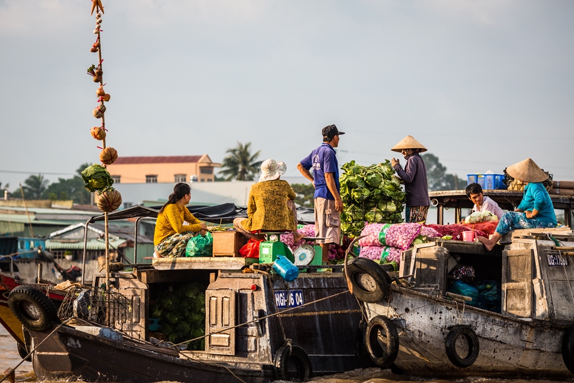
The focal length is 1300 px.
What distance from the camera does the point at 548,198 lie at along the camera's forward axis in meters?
15.3

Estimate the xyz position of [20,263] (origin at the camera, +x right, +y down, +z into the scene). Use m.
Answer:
(-10.61, 2.87, 51.78)

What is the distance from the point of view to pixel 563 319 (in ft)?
45.2

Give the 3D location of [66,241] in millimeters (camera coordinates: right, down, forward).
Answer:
(-9431, 2145, 55719)

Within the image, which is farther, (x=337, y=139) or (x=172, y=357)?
(x=337, y=139)

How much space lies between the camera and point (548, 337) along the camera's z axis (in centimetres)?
1366

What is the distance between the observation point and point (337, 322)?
15.2 metres

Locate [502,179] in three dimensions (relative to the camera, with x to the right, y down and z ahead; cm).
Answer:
(320, -18, 1930)

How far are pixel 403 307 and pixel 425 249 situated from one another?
1.90 meters

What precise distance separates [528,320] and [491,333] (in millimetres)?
464

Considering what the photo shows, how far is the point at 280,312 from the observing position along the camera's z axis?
13.3m

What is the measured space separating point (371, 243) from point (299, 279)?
8.05 feet

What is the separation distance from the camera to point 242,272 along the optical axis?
45.0 ft

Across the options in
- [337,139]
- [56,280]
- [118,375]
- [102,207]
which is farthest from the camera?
[56,280]

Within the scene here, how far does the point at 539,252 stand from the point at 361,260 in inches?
85.5

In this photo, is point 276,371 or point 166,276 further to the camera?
point 166,276

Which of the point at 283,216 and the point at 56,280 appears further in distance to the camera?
the point at 56,280

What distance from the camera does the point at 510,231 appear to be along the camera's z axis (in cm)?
1473

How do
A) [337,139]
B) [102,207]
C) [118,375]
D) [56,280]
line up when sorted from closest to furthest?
[118,375], [102,207], [337,139], [56,280]

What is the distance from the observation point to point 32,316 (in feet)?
39.9

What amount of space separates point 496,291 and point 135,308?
4251 millimetres

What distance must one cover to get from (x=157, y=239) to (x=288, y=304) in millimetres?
2287

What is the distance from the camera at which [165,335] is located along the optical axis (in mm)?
15719
